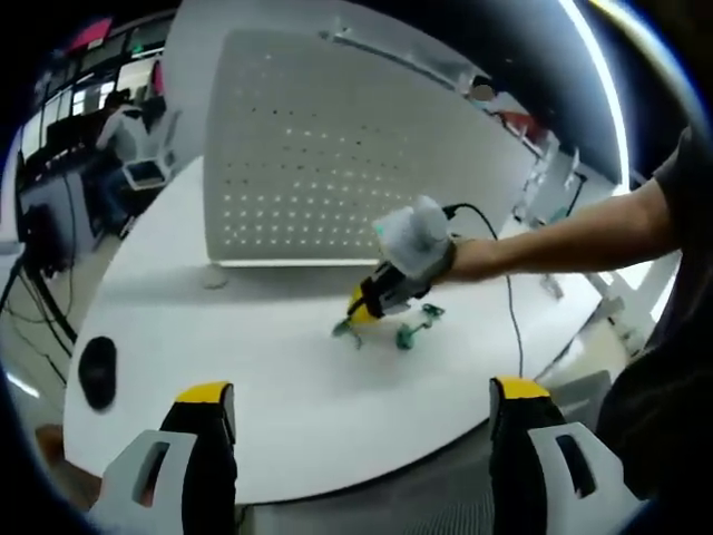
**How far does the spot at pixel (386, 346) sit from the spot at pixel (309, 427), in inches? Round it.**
Around 6 in.

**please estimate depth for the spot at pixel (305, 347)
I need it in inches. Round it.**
Around 12 in.

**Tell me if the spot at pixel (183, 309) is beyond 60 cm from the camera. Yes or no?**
No.

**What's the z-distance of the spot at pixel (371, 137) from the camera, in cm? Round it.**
Around 31 cm.

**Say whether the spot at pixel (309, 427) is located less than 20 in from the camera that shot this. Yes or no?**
Yes.

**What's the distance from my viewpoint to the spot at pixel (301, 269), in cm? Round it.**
Around 42 cm.

